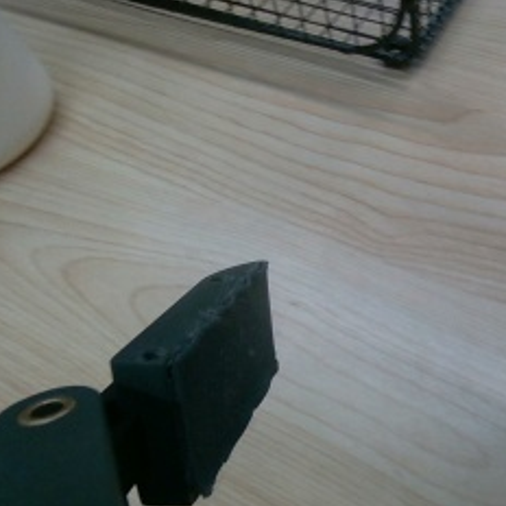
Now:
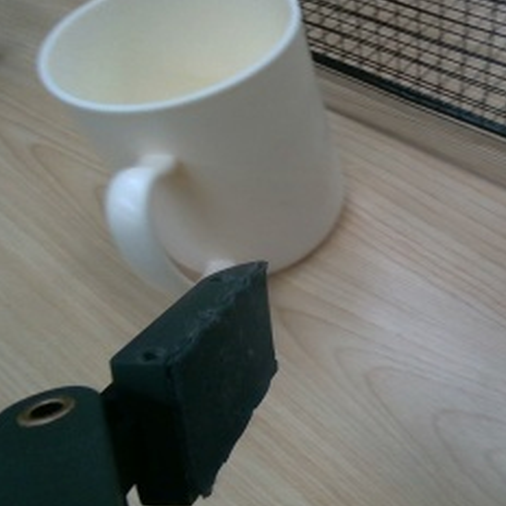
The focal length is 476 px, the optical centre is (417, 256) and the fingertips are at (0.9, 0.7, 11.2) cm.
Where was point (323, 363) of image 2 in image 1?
[17, 265]
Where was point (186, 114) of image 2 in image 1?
out of view
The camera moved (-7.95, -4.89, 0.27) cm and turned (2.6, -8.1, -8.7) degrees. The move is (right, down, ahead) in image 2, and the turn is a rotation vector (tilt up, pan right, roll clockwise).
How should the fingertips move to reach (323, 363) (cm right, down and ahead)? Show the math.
Match in image 1: (17, 265)
Lens distortion: small
With the camera's turn undone = (17, 265) rotated by (-2.6, 8.1, 8.7) degrees = (122, 235)
Parallax in x = 122 - 323 = -201 px
Pixels from centre = 122 - 417 = -295 px
Depth = (focal length * move right - pixels from centre * move ahead) / parallax = (476 * (-7.95) - (-295) * 0.27) / (-201) = (-3784.2 - (-79.65)) / (-201) = -3704.55 / (-201) = 18.4 cm
Right of the camera = (x - centre x) * depth / focal length = (323 - 417) * 18.4 / 476 = -3.6 cm
Down from the camera = (y - centre y) * depth / focal length = (363 - 256) * 18.4 / 476 = 4.1 cm
Offset = (right, down, depth) - fingertips = (-3.6, 4.1, 18.4) - (0.9, 0.7, 11.2) = (-4.5, 3.4, 7.2) cm
Is that point where the fingertips would close? no
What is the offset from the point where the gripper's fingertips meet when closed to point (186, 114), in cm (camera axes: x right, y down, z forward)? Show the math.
Match in image 1: out of view, so can't triangulate
Estimated depth ~ 13.1 cm
Right of the camera = (x - centre x) * depth / focal length = (186 - 417) * 13.1 / 476 = -6.4 cm
Down from the camera = (y - centre y) * depth / focal length = (114 - 256) * 13.1 / 476 = -3.9 cm
Offset = (right, down, depth) - fingertips = (-6.4, -3.9, 13.1) - (0.9, 0.7, 11.2) = (-7.3, -4.6, 1.9) cm
Is that point where the fingertips would close? no
